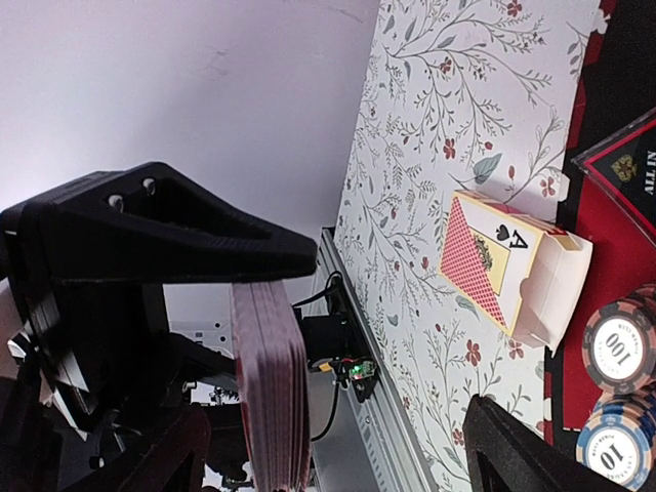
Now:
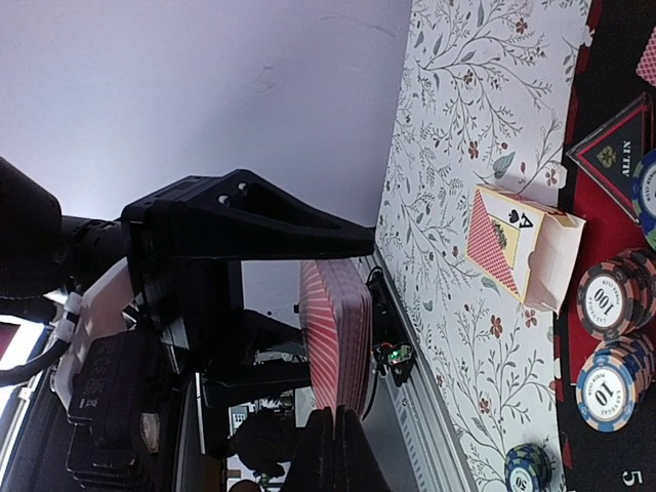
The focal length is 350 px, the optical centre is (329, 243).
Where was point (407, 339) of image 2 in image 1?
[370, 354]
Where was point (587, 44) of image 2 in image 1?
[601, 31]
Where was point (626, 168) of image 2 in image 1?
[650, 184]
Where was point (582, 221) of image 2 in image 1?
[588, 244]
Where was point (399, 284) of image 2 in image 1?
[360, 292]
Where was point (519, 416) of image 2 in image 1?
hidden
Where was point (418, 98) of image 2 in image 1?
[385, 89]
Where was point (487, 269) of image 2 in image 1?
[465, 290]
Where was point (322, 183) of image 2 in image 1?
[277, 180]
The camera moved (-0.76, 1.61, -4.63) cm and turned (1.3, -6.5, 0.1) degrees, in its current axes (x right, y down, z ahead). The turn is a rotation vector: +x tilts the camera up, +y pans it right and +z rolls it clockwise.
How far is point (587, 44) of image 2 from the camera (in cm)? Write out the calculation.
Match in image 1: (601, 31)
Lens distortion: too large to triangulate
Depth by eye ~ 15.0 cm
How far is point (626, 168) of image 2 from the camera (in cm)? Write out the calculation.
Match in image 1: (650, 184)
Lens distortion: too large to triangulate
Depth by eye ~ 13.6 cm
